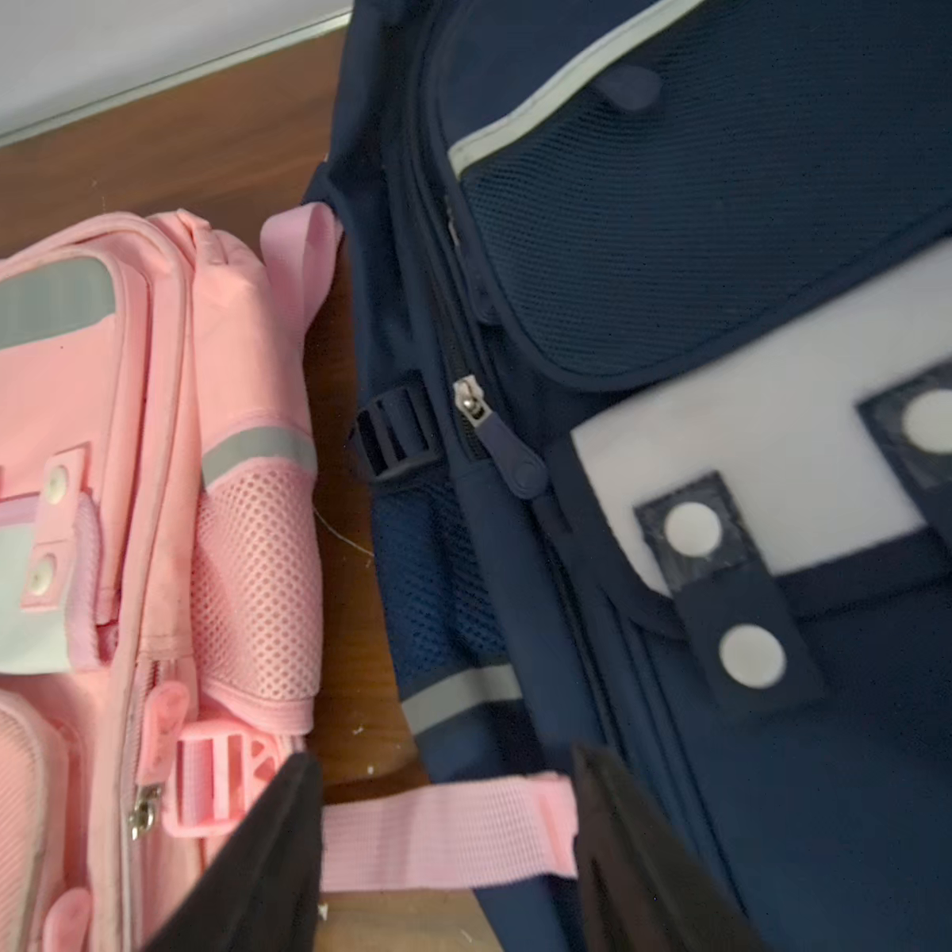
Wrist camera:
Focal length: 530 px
To reach the metal zipper slider located at [513, 458], the hand has to go right.
The metal zipper slider located at [513, 458] appears at a camera distance of 7.3 inches.
In the camera picture, the vertical way to aim at the metal zipper slider located at [513, 458] is up.
